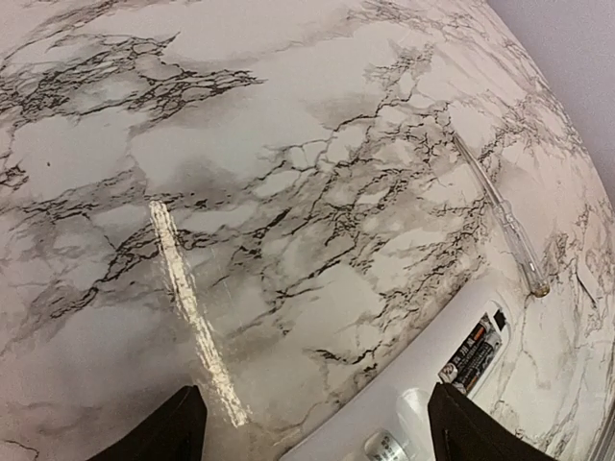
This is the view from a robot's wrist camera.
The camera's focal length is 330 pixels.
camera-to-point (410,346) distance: 0.135 meters
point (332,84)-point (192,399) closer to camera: point (192,399)
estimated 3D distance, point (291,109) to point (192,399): 0.136 meters
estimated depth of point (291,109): 0.156 meters
